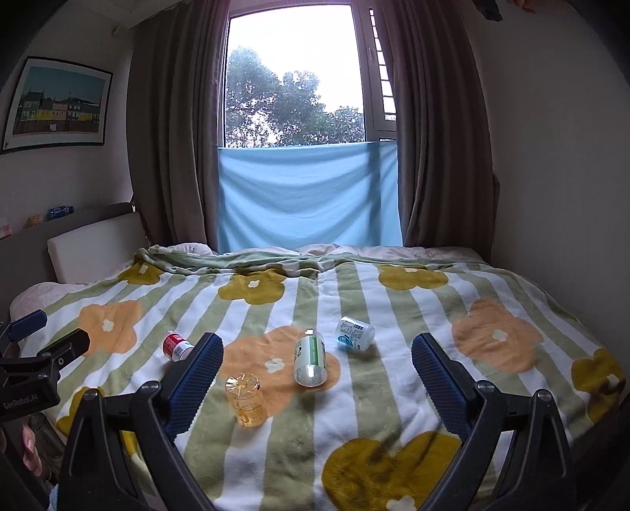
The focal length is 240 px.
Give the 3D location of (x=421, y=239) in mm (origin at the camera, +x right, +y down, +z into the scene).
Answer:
(571, -158, 1202)

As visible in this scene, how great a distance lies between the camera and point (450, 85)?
0.878 metres

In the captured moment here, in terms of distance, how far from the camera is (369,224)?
1379 millimetres

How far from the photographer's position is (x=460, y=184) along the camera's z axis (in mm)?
1091

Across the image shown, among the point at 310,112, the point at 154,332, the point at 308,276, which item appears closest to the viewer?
the point at 154,332

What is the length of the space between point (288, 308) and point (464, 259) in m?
0.852

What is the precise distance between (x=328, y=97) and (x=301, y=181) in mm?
565

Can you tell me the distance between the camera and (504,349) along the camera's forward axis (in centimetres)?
42.1

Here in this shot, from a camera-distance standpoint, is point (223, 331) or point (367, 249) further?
point (367, 249)

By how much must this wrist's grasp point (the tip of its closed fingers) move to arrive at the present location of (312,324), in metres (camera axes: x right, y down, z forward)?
(-0.006, 0.114, 0.506)

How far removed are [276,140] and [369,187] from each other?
0.614 m

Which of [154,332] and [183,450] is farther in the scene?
[154,332]

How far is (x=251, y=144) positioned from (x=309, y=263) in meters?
0.885

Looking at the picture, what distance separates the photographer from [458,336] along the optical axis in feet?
1.665

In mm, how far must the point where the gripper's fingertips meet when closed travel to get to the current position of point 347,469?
288

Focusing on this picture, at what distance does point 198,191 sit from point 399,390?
123.7 cm

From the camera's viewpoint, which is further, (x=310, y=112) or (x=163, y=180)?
(x=310, y=112)

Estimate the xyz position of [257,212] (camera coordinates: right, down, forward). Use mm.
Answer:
(-336, -329, 1361)

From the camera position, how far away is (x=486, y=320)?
0.532 meters

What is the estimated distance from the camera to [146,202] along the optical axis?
3.730 ft

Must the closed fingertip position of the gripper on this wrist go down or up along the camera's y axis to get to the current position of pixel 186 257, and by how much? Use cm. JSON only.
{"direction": "up", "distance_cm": 8.5}

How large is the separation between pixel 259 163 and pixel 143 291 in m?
0.926

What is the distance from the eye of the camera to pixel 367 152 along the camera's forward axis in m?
1.238

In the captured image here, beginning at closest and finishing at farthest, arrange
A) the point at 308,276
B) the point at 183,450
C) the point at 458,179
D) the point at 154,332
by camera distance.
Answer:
the point at 183,450, the point at 154,332, the point at 308,276, the point at 458,179

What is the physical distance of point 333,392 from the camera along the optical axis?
40.3 cm

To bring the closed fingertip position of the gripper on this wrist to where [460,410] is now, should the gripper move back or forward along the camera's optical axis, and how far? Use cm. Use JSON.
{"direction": "back", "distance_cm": 6.6}

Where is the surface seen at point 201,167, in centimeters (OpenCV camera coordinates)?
(-61.0, -54.7, 111.7)
